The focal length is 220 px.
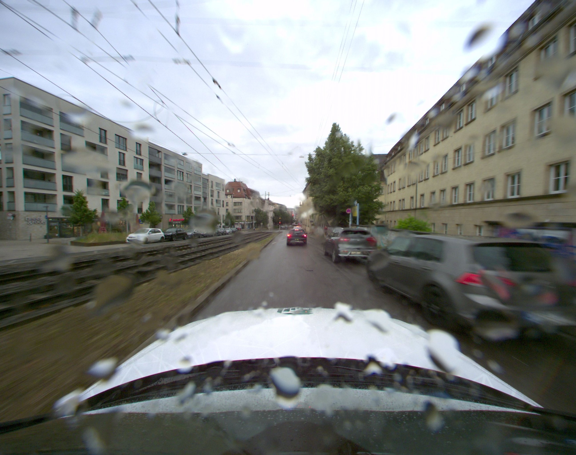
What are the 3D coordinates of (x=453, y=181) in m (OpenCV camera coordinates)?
(17.38, -4.75, 23.17)

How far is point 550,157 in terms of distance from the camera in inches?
521

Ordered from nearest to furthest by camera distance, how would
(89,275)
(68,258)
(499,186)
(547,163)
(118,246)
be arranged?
(89,275)
(68,258)
(547,163)
(499,186)
(118,246)

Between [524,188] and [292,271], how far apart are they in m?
18.2

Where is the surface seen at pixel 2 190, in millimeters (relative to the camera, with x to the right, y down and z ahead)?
(-35877, -4306, 26665)

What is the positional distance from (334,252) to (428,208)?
25806 millimetres

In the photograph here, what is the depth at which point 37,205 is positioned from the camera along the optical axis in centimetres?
2772

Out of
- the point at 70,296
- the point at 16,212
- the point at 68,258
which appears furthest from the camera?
the point at 16,212

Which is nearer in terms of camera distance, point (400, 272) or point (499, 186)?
point (400, 272)

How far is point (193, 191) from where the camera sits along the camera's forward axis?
60.3 metres

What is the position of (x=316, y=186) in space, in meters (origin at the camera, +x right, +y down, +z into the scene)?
(2.76, -4.44, 24.71)

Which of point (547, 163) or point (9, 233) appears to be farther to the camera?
point (9, 233)

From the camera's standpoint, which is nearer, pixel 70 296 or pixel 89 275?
pixel 70 296

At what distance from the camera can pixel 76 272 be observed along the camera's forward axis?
7.08 m

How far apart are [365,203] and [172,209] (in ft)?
157

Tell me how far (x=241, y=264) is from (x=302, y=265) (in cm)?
238

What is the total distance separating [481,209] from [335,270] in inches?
726

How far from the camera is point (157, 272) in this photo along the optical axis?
6729 millimetres

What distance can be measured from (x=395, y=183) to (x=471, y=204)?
957 inches

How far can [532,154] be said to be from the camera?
14.3 meters

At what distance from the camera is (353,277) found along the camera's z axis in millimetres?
8727

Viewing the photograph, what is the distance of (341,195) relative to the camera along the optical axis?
892 inches

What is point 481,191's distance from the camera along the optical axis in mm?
19043
